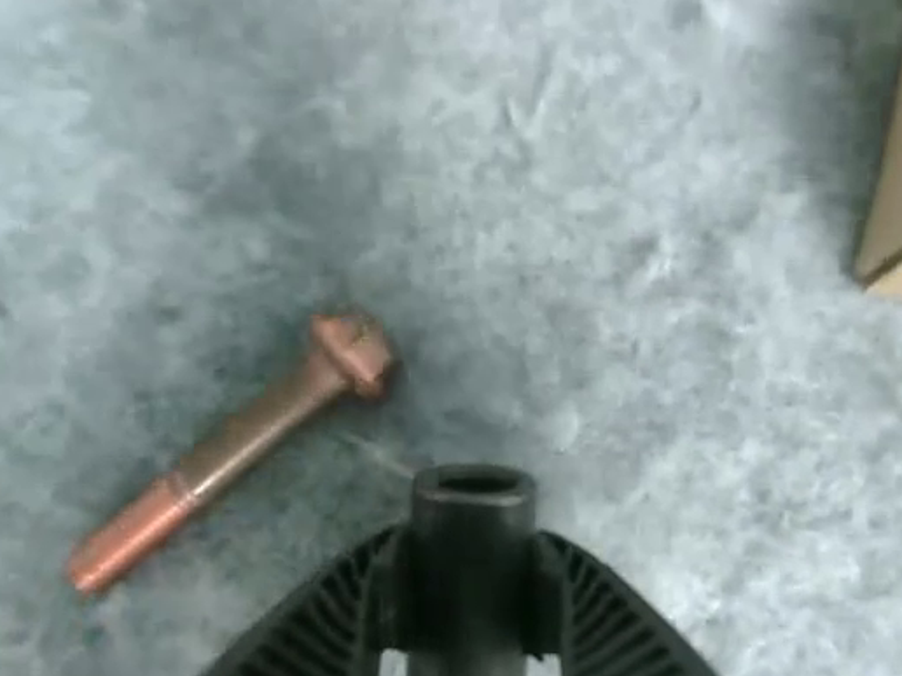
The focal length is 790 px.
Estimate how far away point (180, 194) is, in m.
0.165
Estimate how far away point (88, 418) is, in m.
0.160
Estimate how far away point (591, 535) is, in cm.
15.2
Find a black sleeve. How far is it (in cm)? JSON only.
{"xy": [471, 507], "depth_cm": 11.3}
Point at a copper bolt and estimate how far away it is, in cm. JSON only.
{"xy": [233, 455], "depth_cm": 15.0}
